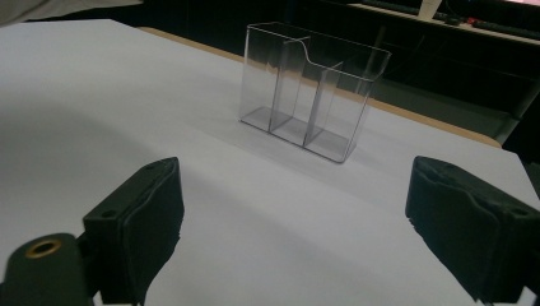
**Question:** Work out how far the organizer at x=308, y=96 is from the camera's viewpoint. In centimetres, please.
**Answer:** Looks like 26 centimetres.

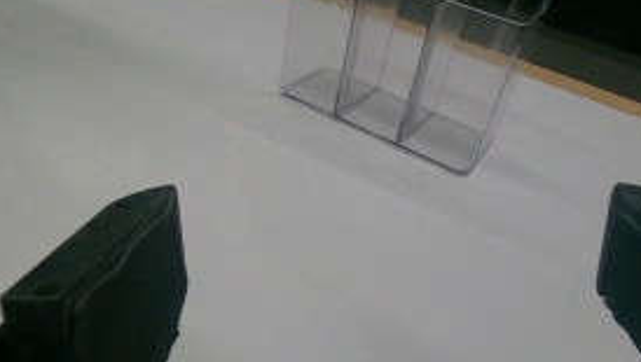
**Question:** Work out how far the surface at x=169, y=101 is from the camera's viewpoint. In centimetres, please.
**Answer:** Looks like 29 centimetres.

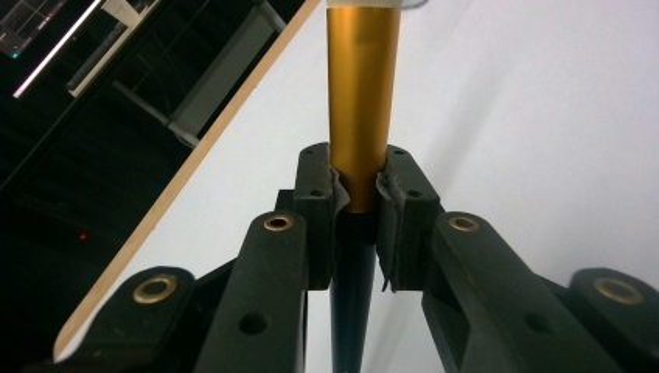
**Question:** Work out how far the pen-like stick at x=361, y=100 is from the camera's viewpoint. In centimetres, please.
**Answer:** Looks like 8 centimetres.

